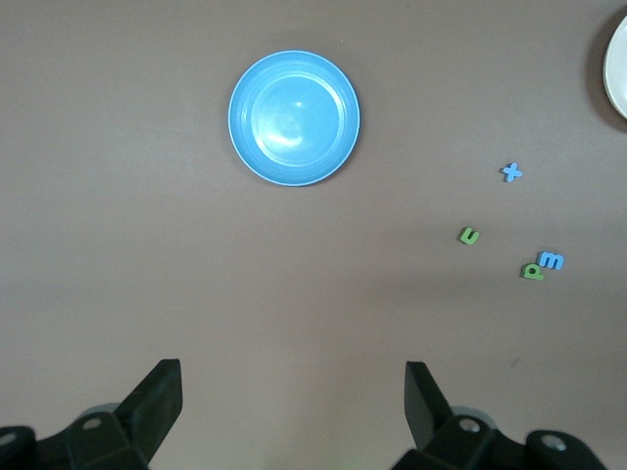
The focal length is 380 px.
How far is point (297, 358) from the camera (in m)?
0.647
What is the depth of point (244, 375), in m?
0.653
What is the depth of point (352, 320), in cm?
63.7
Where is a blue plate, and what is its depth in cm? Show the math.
Location: (294, 117)
Endpoints: (293, 50), (293, 186)
Size in pixels = 186 − 50 = 136 px
Physical size ≈ 20.0 cm
Distance from the camera = focal length × physical size ÷ size in pixels = 380 × 20.0 ÷ 136 = 55.9 cm
